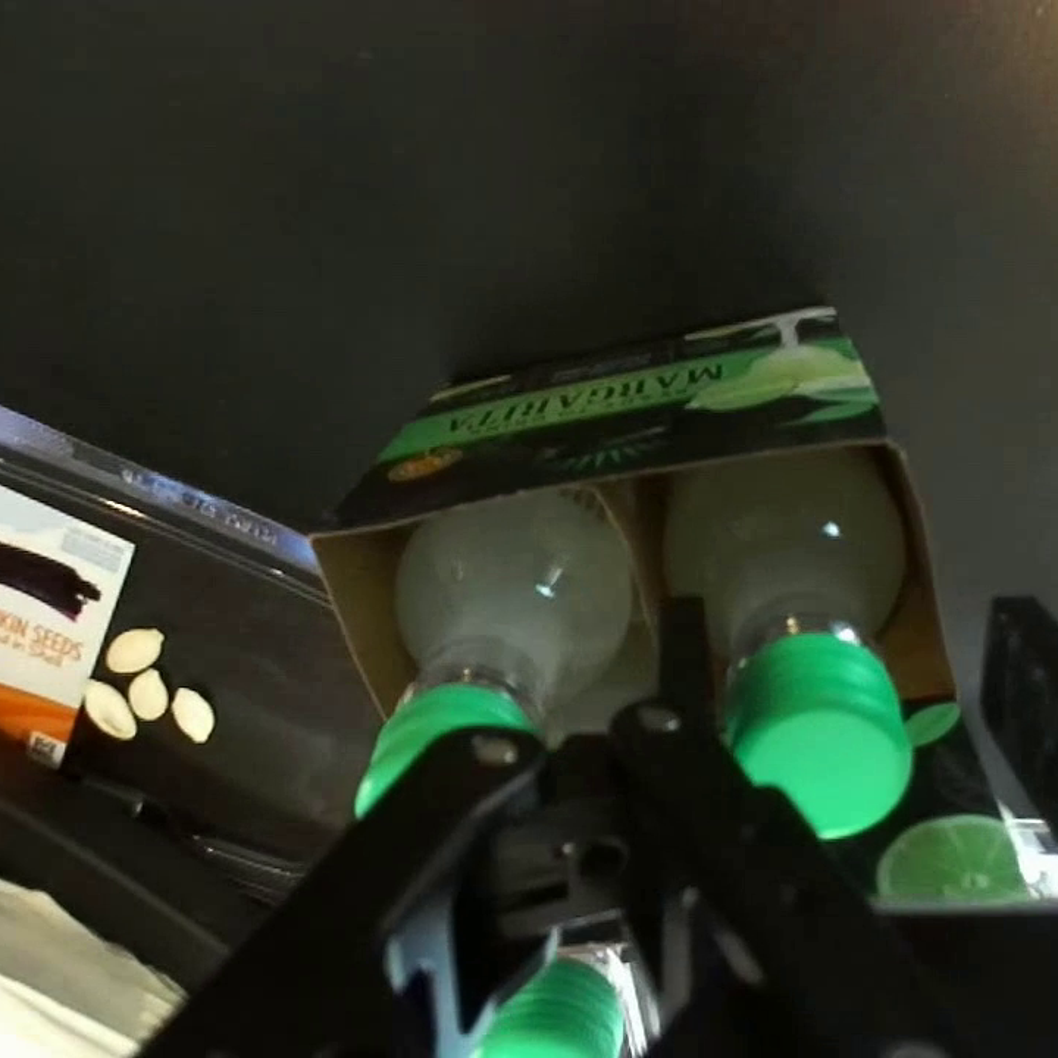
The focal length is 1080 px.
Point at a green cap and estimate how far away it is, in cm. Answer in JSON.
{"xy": [817, 729], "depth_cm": 14.5}
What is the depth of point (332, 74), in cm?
26.9
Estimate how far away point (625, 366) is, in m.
0.262
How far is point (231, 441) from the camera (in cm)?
30.7
